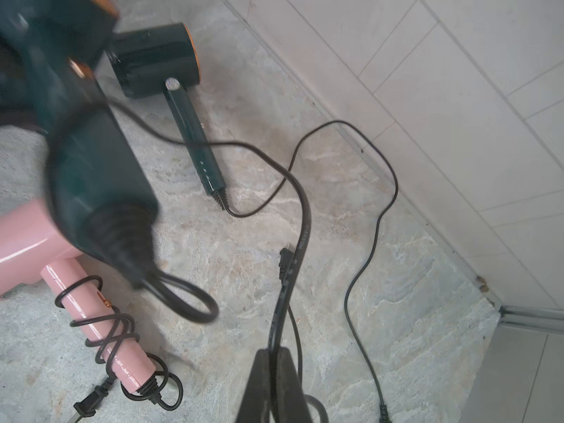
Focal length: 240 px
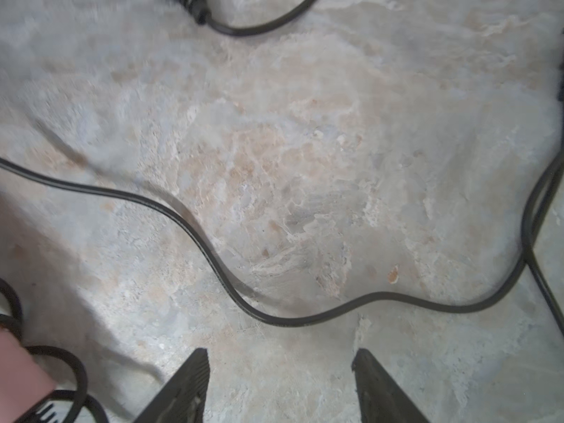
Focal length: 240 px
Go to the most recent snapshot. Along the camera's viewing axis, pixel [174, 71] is 6.6 inches out.
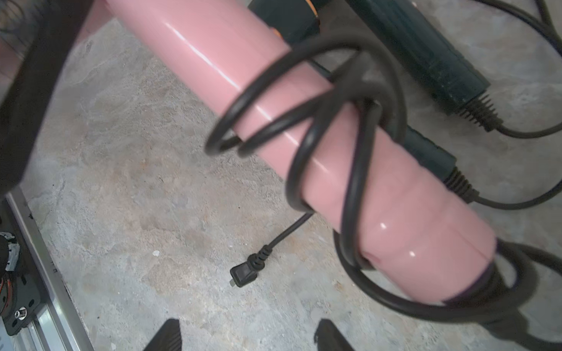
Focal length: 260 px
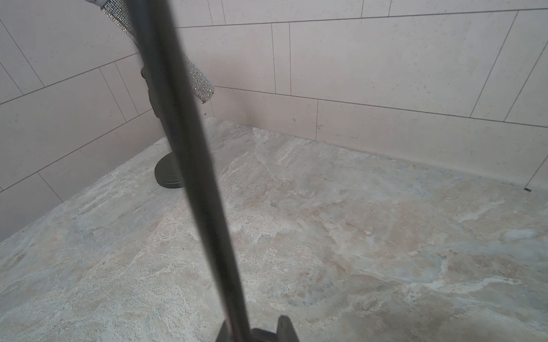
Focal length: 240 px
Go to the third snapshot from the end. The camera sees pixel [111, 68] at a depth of 6.5 inches.
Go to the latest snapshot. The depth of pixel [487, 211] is 13.6 inches.
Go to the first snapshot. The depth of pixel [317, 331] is 14.9 inches.
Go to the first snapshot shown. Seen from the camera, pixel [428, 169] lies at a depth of 17.7 inches.
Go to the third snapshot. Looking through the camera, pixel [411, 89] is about 10.8 inches away.
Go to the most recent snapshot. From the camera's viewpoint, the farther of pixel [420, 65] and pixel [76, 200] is pixel [76, 200].
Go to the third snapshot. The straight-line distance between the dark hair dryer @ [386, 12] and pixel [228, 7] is 8.6 inches.
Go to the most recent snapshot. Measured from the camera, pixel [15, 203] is 17.6 inches away.
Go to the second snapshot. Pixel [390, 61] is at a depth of 7.1 inches.
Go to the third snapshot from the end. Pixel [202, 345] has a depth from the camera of 5.8 inches.
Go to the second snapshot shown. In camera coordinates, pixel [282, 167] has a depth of 6.5 inches.
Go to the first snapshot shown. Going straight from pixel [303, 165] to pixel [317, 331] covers 10.5 inches.
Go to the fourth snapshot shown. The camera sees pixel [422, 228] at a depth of 13.0 inches.
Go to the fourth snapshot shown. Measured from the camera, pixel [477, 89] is 14.7 inches away.
